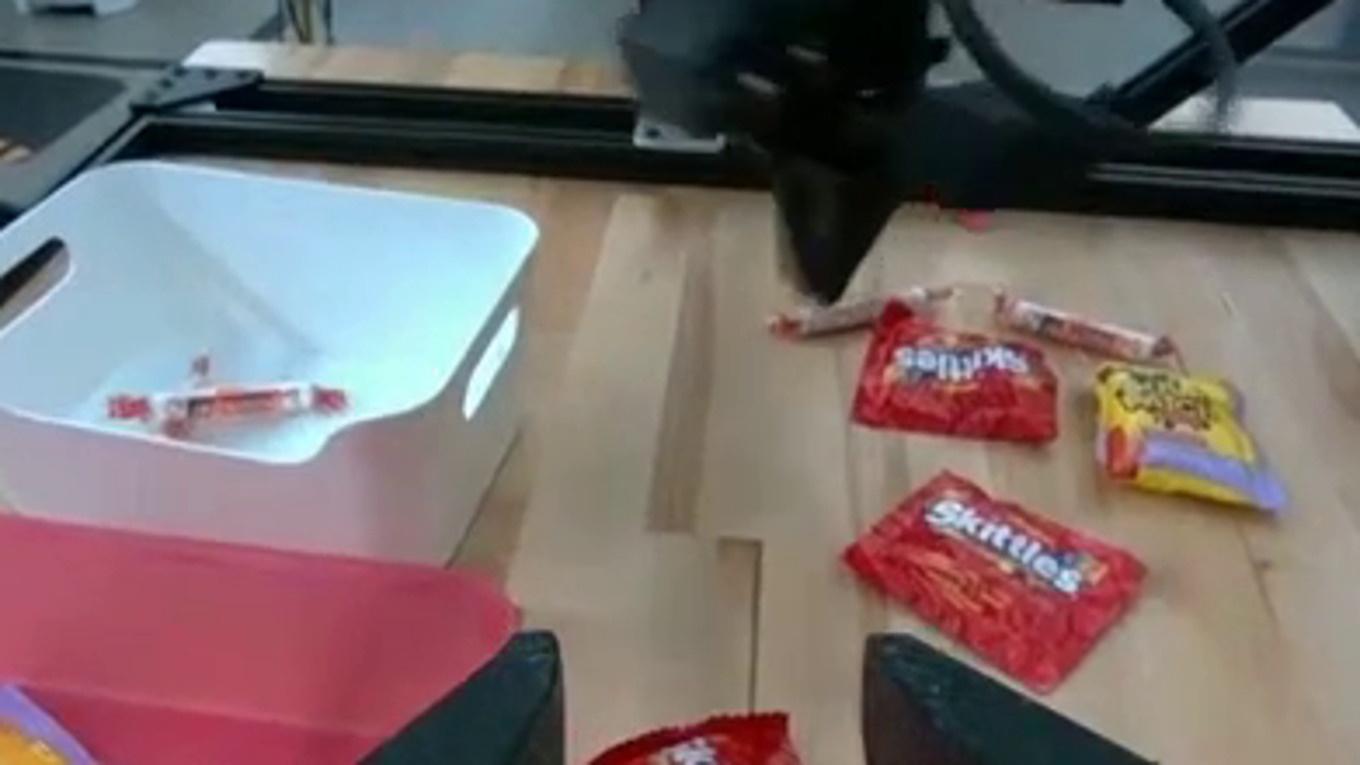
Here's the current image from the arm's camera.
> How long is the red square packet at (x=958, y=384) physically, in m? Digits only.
0.079
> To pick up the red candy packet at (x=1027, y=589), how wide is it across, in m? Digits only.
0.081
